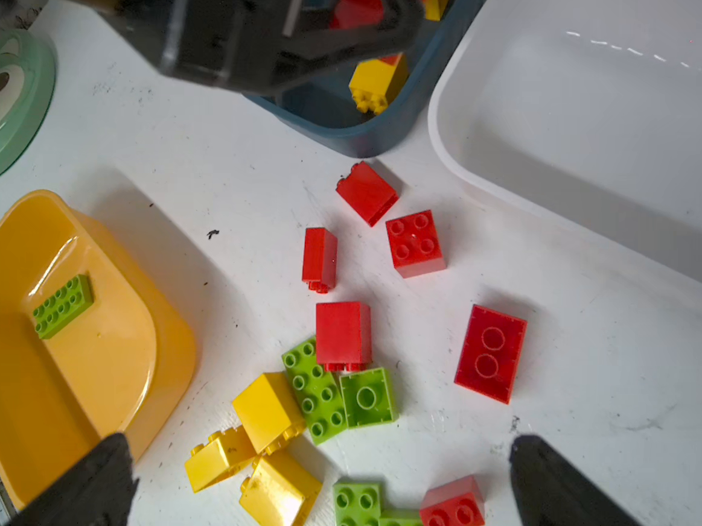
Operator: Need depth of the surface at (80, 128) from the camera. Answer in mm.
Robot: Approx. 438 mm.
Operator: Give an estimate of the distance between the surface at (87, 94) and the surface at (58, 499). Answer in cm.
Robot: Approx. 51.5 cm.
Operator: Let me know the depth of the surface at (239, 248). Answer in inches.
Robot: Approx. 13.8 in.
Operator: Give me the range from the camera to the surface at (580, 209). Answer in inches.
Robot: Approx. 11.3 in.
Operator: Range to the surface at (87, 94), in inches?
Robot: Approx. 17.6 in.
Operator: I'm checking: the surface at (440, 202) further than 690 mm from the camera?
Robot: No.
